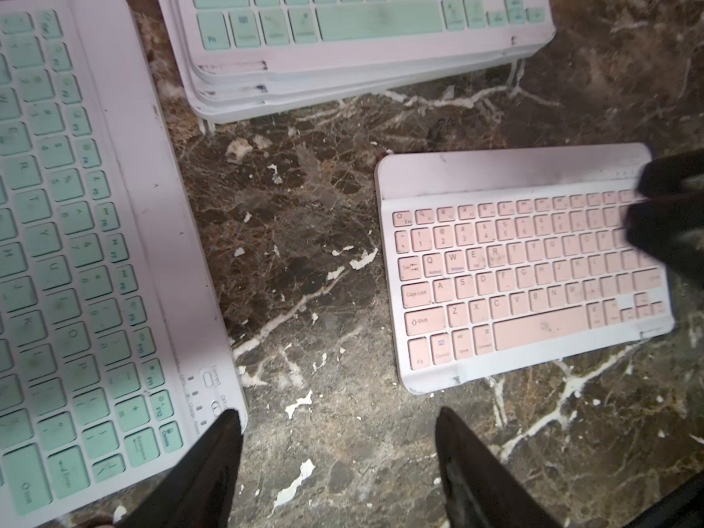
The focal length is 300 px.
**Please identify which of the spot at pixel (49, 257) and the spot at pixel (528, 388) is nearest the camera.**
the spot at pixel (49, 257)

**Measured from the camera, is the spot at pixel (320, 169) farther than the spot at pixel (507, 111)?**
no

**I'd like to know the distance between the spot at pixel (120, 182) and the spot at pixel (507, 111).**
approx. 0.267 metres

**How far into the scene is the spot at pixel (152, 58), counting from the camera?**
approx. 0.166 metres

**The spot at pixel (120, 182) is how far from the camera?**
approx. 0.154 metres

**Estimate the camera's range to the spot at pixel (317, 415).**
approx. 0.186 metres

